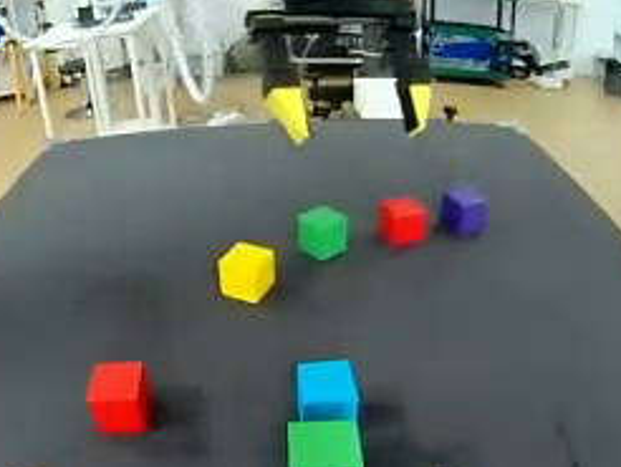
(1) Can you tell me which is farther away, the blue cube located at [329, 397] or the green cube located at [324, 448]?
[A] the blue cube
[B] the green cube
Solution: [A]
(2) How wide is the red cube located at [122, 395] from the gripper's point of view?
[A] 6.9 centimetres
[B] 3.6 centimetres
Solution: [B]
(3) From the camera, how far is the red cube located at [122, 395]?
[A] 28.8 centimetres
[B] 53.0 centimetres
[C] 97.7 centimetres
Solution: [A]
